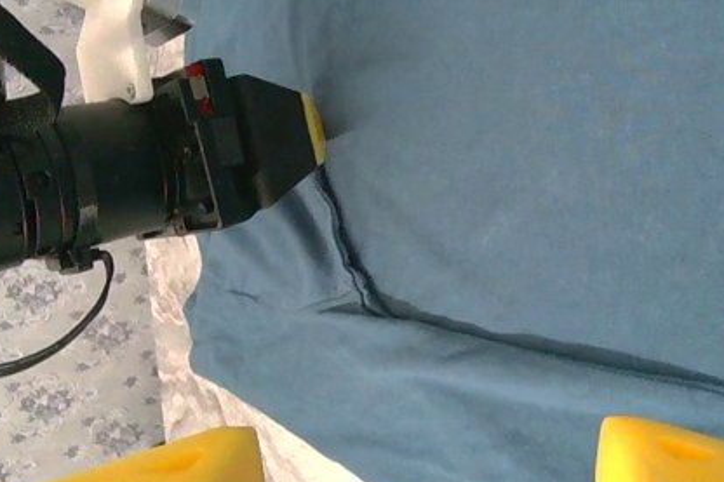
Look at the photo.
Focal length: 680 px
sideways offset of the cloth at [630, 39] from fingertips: right 7 cm
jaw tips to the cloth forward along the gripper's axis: 15 cm
